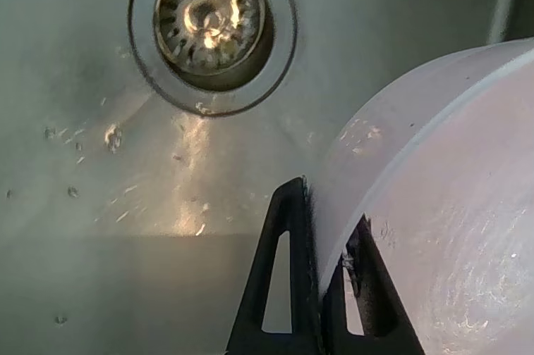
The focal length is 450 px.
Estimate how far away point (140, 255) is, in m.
0.35
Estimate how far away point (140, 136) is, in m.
0.33
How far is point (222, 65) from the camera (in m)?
0.33
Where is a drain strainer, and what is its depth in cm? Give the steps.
Position in the image: (212, 17)
Edge pixels: (130, 35), (295, 35)
Size in pixels = 295 - 130 = 165 px
True size ≈ 11.7 cm
Depth = focal length · true size / size in pixels = 450 · 11.7 / 165 = 31.9 cm
